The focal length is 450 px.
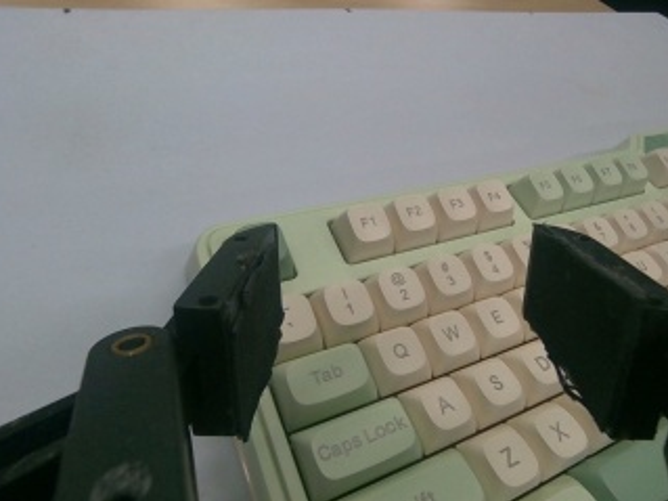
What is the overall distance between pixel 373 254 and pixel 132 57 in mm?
209

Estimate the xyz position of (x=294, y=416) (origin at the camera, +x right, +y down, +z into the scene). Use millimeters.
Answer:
(-10, 43, 118)

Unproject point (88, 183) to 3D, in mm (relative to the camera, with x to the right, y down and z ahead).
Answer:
(-106, -29, 201)

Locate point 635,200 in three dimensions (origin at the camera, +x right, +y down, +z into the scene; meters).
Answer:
(0.140, -0.023, 0.203)

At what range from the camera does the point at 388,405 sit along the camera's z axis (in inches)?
4.76

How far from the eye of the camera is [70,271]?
0.560 ft

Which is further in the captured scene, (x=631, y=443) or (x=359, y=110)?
(x=359, y=110)

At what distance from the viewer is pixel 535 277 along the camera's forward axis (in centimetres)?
9.6

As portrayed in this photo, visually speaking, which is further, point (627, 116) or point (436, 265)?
point (627, 116)

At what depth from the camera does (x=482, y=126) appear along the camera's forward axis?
0.925ft

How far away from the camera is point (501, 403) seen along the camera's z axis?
0.412 feet

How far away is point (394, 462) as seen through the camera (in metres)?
0.114

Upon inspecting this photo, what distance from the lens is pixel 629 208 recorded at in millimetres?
195

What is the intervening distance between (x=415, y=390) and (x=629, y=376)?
6.6cm

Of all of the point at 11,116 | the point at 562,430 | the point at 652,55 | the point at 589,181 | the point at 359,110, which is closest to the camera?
the point at 562,430

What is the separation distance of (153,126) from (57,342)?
0.402 feet

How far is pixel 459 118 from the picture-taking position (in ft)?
0.930

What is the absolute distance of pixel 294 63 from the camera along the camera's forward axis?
0.295 metres

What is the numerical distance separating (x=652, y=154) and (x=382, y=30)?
0.219 metres

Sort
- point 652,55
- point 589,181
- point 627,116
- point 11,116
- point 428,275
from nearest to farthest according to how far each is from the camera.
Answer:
point 428,275
point 589,181
point 11,116
point 627,116
point 652,55

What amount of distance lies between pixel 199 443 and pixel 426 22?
364 mm

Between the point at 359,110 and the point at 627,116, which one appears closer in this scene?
the point at 359,110
